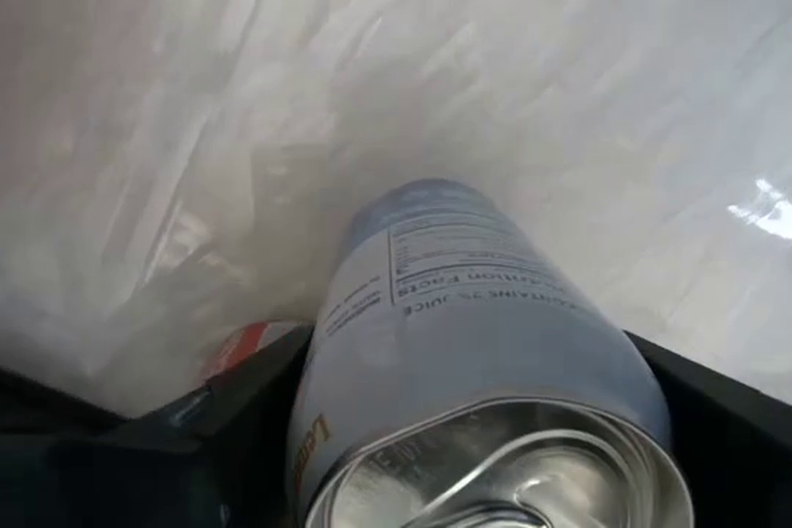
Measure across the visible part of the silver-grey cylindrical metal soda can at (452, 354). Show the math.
Physical span ≈ 5.4 cm
Edge pixels: (310, 354), (638, 354)
Span in pixels = 638 − 310 = 328 px
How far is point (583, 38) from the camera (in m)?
0.160
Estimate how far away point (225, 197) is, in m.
0.169
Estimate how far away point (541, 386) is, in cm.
6.2
